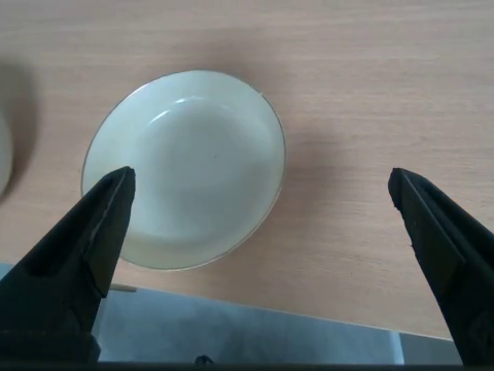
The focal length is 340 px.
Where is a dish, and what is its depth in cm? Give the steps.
Position in the image: (183, 170)
Edges: (137, 88), (237, 246)
Apparent size = √((237 − 137)² + (246 − 88)²) = 187 px
Real size ≈ 12.8 cm
Distance = focal length × real size ÷ apparent size = 340 × 12.8 ÷ 187 = 23.3 cm
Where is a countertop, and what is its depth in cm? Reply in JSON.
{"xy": [406, 82], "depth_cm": 22.9}
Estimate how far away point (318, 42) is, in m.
0.26
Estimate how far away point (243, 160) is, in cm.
22.8
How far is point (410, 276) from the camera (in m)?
0.18
